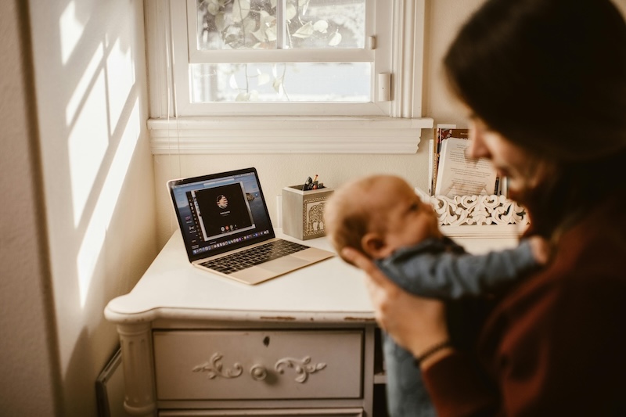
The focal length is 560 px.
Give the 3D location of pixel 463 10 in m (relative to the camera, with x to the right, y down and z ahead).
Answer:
(0.47, -0.62, 1.74)

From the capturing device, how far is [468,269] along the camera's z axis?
775mm

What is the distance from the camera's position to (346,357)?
1.25 m

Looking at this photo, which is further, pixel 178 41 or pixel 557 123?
pixel 178 41

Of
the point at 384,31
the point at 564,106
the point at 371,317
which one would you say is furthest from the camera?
the point at 384,31

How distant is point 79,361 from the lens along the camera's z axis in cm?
126

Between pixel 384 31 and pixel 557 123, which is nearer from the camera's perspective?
pixel 557 123

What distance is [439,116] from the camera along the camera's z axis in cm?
181

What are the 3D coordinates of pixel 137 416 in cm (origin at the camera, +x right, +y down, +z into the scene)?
(-39, 46, 122)

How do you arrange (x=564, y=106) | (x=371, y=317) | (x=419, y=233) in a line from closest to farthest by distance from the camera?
(x=564, y=106) → (x=419, y=233) → (x=371, y=317)

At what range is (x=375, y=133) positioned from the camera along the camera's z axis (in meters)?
1.78

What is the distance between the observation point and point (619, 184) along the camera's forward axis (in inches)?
27.8

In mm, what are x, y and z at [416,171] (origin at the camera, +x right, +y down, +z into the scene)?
(342, -121, 1836)

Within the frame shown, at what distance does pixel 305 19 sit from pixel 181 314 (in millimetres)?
1039

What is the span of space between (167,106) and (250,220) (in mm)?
489

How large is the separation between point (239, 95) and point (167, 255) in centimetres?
60

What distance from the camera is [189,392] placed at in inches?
49.2

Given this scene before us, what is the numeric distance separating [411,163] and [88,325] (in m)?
1.08

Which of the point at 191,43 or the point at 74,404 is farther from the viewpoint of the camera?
the point at 191,43

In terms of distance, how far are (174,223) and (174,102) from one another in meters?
0.40

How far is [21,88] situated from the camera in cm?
102

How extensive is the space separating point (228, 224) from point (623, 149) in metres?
1.09

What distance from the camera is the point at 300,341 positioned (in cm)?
124
